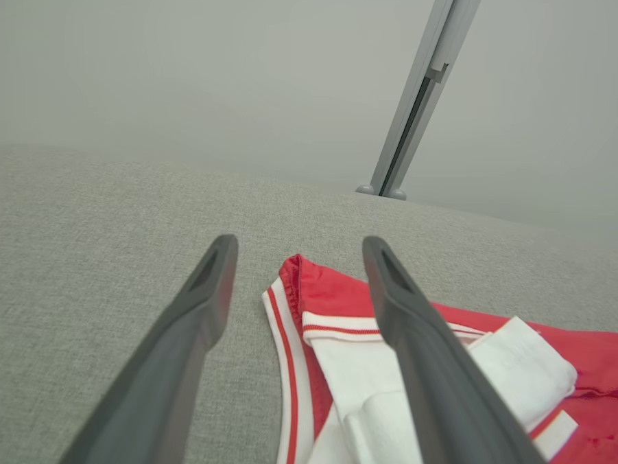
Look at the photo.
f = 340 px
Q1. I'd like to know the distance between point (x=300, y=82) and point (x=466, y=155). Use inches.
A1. roughly 14.9in

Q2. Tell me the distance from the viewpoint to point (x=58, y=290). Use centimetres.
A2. roughly 20.8cm

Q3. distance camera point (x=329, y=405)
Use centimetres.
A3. roughly 17.9cm

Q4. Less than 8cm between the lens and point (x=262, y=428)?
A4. nope

